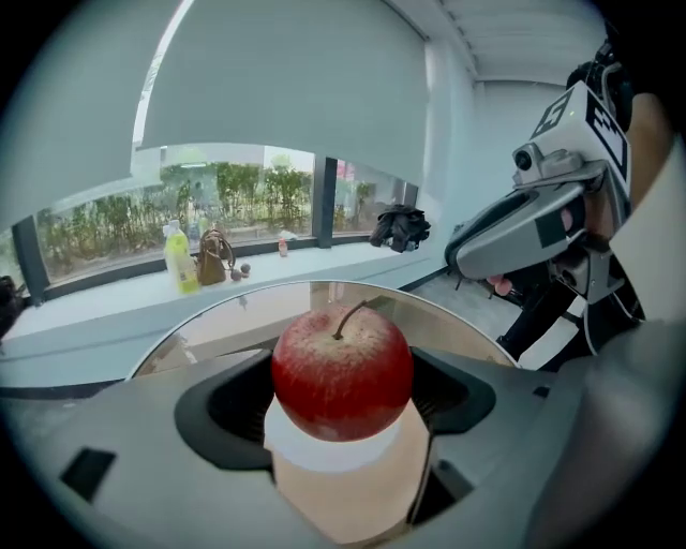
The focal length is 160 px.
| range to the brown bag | 0.483 m. |
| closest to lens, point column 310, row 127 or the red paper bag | Not in frame. |
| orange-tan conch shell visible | No. |
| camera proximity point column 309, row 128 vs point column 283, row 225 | Point column 309, row 128. |
